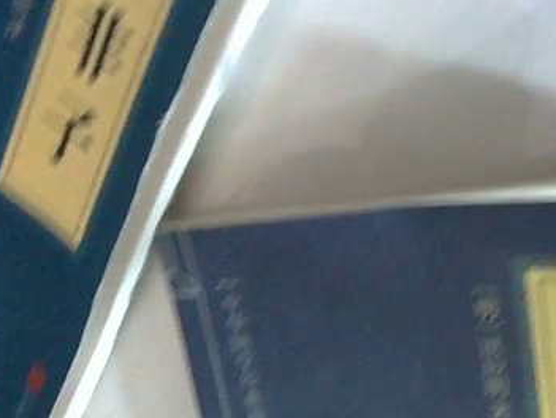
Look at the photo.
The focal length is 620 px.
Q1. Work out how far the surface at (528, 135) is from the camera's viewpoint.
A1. around 5.2in

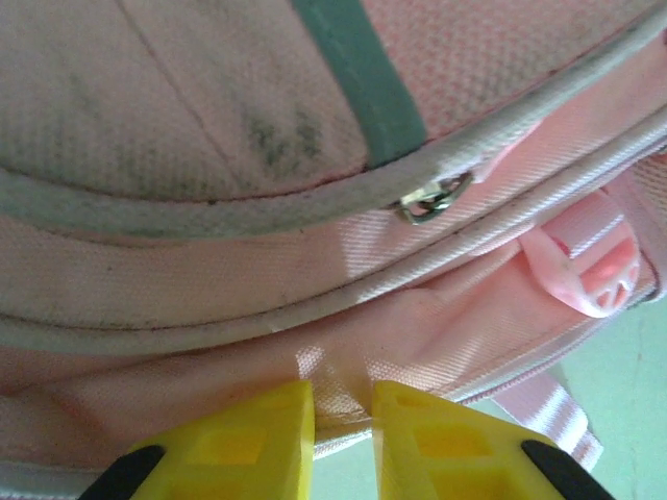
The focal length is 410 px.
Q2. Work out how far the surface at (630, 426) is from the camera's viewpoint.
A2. around 8.3in

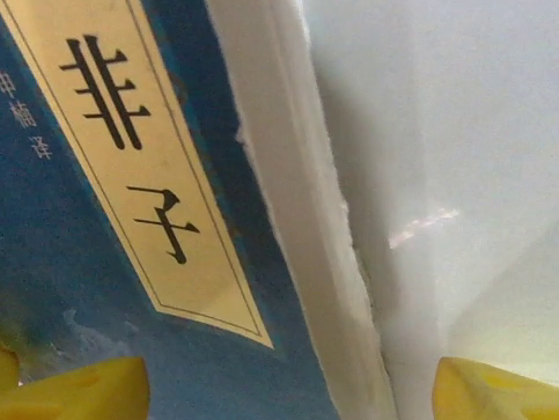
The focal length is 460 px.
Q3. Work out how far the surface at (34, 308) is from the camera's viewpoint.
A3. around 4.9in

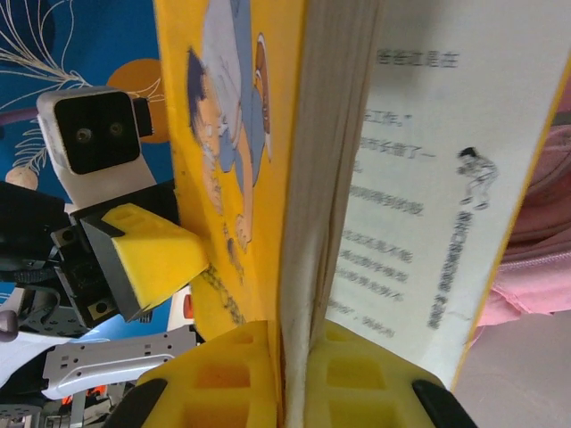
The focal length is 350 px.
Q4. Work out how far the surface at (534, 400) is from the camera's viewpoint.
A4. around 9.9in

